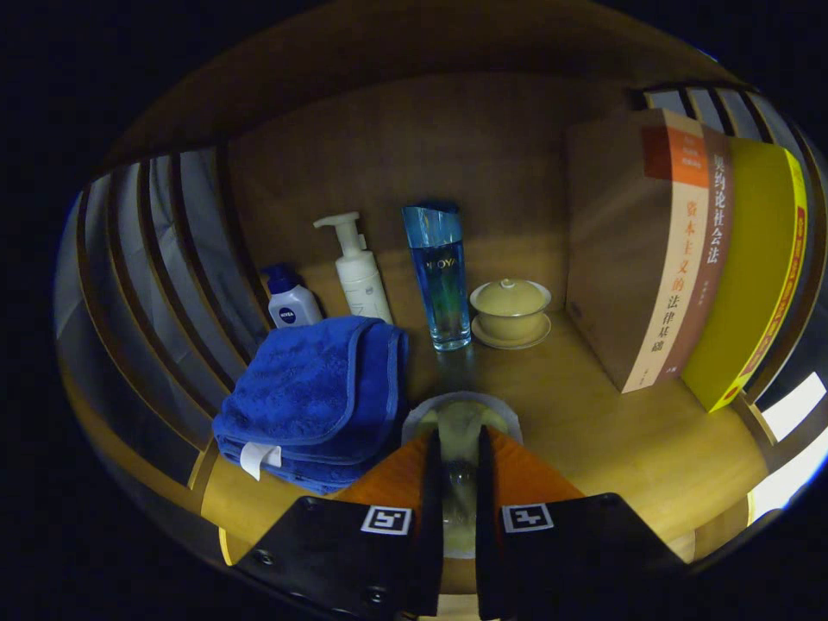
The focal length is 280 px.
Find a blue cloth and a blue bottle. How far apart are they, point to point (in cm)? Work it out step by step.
Blue cloth: at (316, 404), depth ≈ 18.6 cm
Blue bottle: at (431, 218), depth ≈ 24.5 cm
Offset in the image plane ≈ 19.9 cm
Depth offset = 24.5 - 18.6 = 5.9 cm
Straight-line distance = √(offset in the image plane² + depth offset²) = √(19.9² + 5.9²) = 20.8 cm
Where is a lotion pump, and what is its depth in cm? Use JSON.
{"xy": [362, 285], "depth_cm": 30.8}
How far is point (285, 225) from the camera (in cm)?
29.7
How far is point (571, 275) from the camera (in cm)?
33.9
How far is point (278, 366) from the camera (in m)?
0.219
